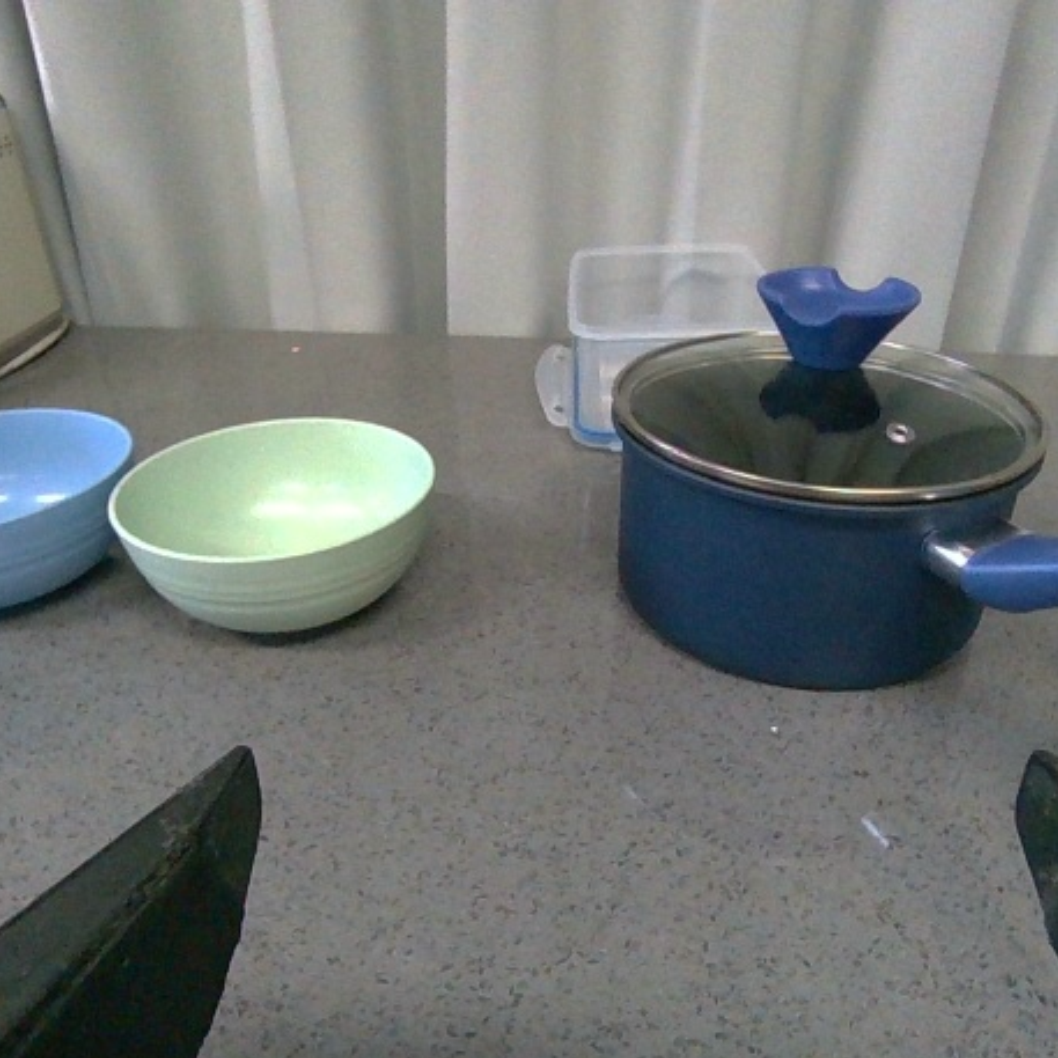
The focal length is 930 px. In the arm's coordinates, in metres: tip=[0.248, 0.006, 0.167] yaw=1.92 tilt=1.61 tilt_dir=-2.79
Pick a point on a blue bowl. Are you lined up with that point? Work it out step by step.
Blue bowl: pixel (26, 522)
Going straight down, the gripper lands: below the image
Offset right in the image: about -0.221 m
Offset up in the image: about 0.256 m
Image right, in the arm's axes = (cos(yaw), sin(yaw)) = (cos(1.92), sin(1.92)) = (-0.342, 0.940)
Image up, in the arm's axes = (-sin(yaw), cos(yaw)) = (-0.940, -0.342)
Move = offset right * image right + offset up * image up = -0.221 * (-0.342, 0.940) + 0.256 * (-0.940, -0.342) = (-0.165, -0.295) m
Target = tip + move = (0.248, 0.006) + (-0.165, -0.295) = (0.083, -0.289) m
Distance to move = sqrt((-0.165)^2 + (-0.295)^2) = 0.338 m
Lined up (within 0.02 m)? 0.338 >= 0.02, so no
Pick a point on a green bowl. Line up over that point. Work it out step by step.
Green bowl: pixel (274, 526)
Going straight down, the gripper lands: below the image
Offset right in the image: about -0.144 m
Offset up in the image: about 0.326 m
Image right, in the arm's axes = (cos(yaw), sin(yaw)) = (cos(1.92), sin(1.92)) = (-0.342, 0.940)
Image up, in the arm's axes = (-sin(yaw), cos(yaw)) = (-0.940, -0.342)
Move = offset right * image right + offset up * image up = -0.144 * (-0.342, 0.940) + 0.326 * (-0.940, -0.342) = (-0.257, -0.247) m
Target = tip + move = (0.248, 0.006) + (-0.257, -0.247) = (-0.009, -0.241) m
Distance to move = sqrt((-0.257)^2 + (-0.247)^2) = 0.356 m
Lined up already (within 0.02 m)? 0.356 >= 0.02, so no
